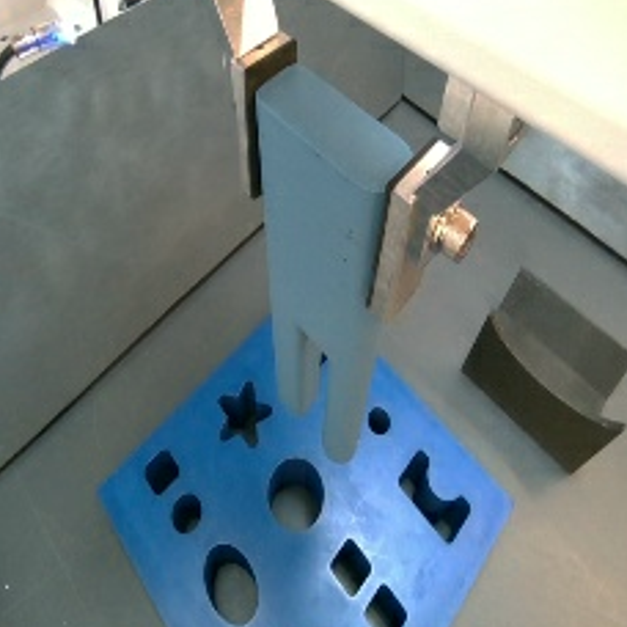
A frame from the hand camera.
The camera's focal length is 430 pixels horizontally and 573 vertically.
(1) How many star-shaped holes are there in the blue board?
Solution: There is one star-shaped hole.
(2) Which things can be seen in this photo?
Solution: There is a metal gripper holding a blue-grey piece, a blue board with holes, and a dark block with a curved cutout.
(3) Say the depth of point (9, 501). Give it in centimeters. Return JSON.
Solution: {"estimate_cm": 36.2}
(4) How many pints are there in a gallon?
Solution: There are 8 pints in a gallon.
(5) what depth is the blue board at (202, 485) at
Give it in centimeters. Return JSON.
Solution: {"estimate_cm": 32.9}
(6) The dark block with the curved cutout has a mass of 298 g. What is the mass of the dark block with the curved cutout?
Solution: Its mass is 298 g.
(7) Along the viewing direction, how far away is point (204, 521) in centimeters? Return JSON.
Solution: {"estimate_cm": 31.8}
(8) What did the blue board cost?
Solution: The photo can't tell me that.
